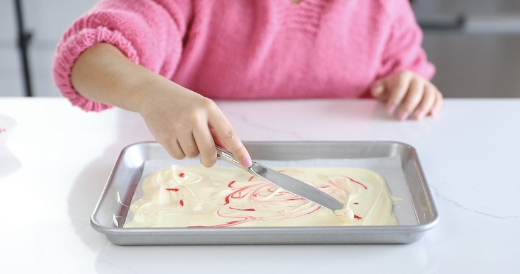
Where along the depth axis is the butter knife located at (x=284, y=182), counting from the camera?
37.1 inches.
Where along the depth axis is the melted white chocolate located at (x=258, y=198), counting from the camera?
37.4 inches.
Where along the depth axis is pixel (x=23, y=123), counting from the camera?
45.3 inches.
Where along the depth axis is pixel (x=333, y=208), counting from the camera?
35.8 inches.
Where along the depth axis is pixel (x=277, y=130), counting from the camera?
44.8 inches.
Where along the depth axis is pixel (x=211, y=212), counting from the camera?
36.2 inches.
